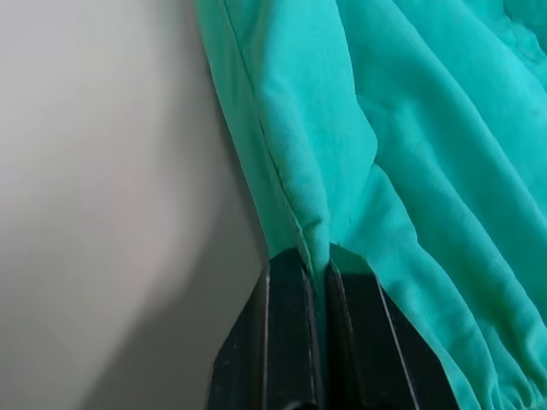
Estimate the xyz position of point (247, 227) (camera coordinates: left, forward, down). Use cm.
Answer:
(0.7, 11.3, 0.6)

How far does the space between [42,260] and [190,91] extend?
0.061 meters

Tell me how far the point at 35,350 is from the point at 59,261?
0.065ft

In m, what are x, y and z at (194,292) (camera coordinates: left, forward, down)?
(0.019, 0.104, 0.021)

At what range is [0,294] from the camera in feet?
0.297

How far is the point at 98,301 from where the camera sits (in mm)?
96

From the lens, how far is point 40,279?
0.310 ft

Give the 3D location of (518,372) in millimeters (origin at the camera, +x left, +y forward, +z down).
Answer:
(-63, 106, 43)

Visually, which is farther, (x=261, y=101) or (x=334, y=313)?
(x=261, y=101)

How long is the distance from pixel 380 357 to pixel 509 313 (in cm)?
7.1

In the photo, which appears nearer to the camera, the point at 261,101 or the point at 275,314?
the point at 275,314

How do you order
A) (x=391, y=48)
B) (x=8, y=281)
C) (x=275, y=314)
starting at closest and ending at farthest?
(x=275, y=314) < (x=8, y=281) < (x=391, y=48)

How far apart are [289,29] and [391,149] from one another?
4.6cm

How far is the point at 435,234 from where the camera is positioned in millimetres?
119

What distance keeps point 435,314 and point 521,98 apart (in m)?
0.114

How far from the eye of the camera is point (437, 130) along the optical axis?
0.442ft

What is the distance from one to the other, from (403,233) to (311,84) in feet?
0.150

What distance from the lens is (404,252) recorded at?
11.1 centimetres

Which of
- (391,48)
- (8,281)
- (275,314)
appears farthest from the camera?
(391,48)

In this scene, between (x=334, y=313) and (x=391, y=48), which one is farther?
(x=391, y=48)

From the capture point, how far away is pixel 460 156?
0.135 m

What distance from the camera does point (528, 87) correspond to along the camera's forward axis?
7.24 inches

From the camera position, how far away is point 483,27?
177 millimetres
